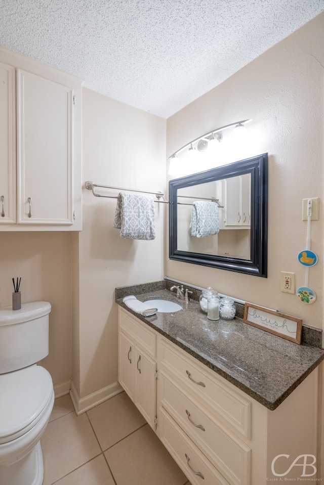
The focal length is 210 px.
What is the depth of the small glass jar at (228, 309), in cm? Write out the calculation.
Edges: (227, 297), (227, 320)
True size ≈ 14.3 cm
Size in pixels = 320 - 297 = 23 px
Depth = focal length · true size / size in pixels = 210 · 14.3 / 23 = 130.6 cm
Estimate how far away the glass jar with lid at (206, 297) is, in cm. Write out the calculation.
Edges: (214, 290), (201, 311)
True size ≈ 16.3 cm
Size in pixels = √((214 - 201)² + (311 - 290)²) = 25 px
Depth = focal length · true size / size in pixels = 210 · 16.3 / 25 = 136.9 cm
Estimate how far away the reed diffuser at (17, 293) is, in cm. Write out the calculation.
Edges: (16, 277), (16, 310)
True size ≈ 22.6 cm
Size in pixels = 310 - 277 = 33 px
Depth = focal length · true size / size in pixels = 210 · 22.6 / 33 = 143.8 cm
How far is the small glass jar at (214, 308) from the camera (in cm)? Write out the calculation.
Edges: (213, 296), (213, 321)
True size ≈ 15.2 cm
Size in pixels = 321 - 296 = 25 px
Depth = focal length · true size / size in pixels = 210 · 15.2 / 25 = 127.7 cm
